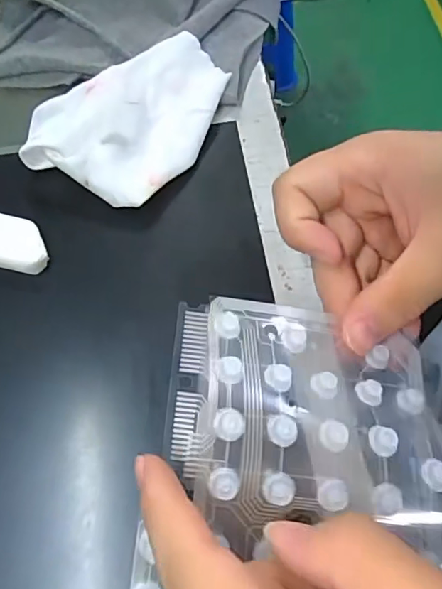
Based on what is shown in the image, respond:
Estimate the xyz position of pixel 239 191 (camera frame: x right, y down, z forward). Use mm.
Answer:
(10, -55, 274)

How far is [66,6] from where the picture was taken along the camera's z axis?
12.18 inches

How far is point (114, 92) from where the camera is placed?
27.2 centimetres

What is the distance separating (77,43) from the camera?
1.027 ft

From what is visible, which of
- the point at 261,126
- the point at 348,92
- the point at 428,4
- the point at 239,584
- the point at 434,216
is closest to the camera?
the point at 239,584

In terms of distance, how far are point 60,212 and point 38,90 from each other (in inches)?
3.87

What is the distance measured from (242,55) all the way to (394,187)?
151 millimetres

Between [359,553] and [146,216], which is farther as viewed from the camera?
[146,216]

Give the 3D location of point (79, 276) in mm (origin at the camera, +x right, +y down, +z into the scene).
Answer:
(-70, -10, 258)

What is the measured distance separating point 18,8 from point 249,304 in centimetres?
27.8

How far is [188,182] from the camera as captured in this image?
0.893 feet

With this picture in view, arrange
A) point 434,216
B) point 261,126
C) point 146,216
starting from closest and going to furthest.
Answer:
1. point 434,216
2. point 146,216
3. point 261,126

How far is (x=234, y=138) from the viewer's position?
0.288m

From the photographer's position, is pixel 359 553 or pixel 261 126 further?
pixel 261 126

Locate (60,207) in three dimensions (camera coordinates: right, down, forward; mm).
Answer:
(-85, -46, 268)

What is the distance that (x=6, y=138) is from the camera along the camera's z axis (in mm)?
289

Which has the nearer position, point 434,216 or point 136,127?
point 434,216

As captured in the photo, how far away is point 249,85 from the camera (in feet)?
0.991

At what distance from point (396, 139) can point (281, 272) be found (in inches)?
3.10

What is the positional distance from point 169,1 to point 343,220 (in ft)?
0.622

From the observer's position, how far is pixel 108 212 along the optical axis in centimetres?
26.4

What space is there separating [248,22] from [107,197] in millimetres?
163

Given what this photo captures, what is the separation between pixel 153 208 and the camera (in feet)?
0.874
